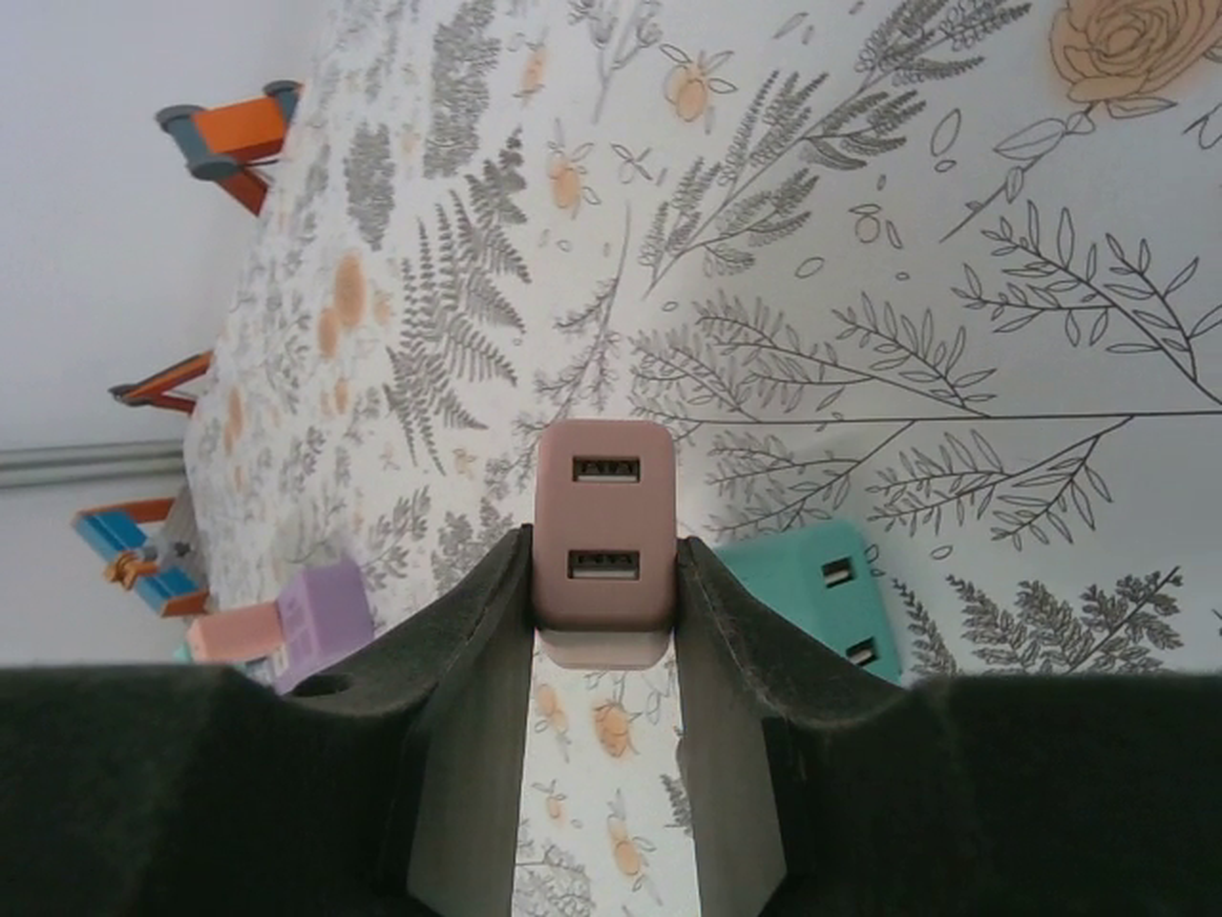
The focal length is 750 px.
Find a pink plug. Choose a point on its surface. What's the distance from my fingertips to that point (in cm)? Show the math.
Where the fingertips would meet: pixel (606, 552), depth: about 14.9 cm
Pink plug: pixel (604, 488), depth: about 13.2 cm
Ahead = object depth - fingertip depth = 13.2 - 14.9 = -1.7 cm
Right of the fingertips: about 0.0 cm
Down from the fingertips: about -1.3 cm
Straight-line distance = sqrt(ahead^2 + right^2 + down^2) = sqrt((-1.7)^2 + 0.0^2 + (-1.3)^2) = 2.1 cm
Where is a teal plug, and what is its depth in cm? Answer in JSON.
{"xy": [812, 574], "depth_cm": 15.8}
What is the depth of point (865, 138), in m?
0.163
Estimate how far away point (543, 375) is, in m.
0.265
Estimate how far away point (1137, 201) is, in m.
0.126
